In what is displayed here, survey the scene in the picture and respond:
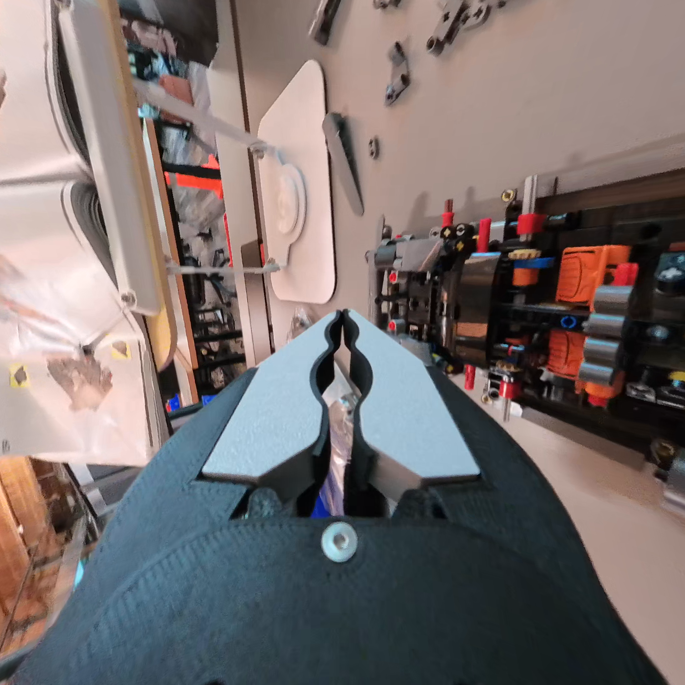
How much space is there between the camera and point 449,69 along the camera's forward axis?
16.9 cm

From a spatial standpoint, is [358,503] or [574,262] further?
[358,503]

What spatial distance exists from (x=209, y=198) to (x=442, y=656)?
4215 millimetres

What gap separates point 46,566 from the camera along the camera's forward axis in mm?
4996

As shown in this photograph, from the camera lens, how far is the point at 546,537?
5.3 cm

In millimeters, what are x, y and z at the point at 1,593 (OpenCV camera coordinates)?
(-5043, 3718, 4252)

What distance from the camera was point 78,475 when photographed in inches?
21.73

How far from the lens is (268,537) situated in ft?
0.163

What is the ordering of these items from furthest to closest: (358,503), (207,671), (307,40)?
(307,40) > (358,503) > (207,671)

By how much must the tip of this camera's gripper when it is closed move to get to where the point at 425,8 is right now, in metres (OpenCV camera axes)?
(0.050, -0.186, 0.021)

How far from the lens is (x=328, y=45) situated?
248mm

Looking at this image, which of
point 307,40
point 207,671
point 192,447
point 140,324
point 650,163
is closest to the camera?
point 207,671

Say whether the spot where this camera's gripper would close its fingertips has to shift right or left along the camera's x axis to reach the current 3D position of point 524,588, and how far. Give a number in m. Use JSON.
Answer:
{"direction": "right", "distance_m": 0.028}

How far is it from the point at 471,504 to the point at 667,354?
0.096 metres

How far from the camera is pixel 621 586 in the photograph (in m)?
0.144

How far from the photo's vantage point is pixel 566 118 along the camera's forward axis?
0.428 feet

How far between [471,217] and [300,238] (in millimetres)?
211

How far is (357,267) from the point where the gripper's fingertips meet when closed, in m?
0.130

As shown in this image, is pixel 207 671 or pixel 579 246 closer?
pixel 207 671

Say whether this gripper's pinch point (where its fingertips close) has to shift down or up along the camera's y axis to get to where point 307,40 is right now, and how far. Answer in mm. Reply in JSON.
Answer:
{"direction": "up", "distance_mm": 267}

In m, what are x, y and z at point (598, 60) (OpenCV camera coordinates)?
(0.106, -0.117, 0.119)

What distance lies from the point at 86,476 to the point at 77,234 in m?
0.587

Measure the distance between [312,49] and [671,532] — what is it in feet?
1.368

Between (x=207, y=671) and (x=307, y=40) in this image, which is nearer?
(x=207, y=671)

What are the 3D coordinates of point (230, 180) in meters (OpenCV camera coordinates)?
(-0.199, -0.288, 0.510)

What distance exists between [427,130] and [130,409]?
0.332m

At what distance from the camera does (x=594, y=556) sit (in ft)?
0.498
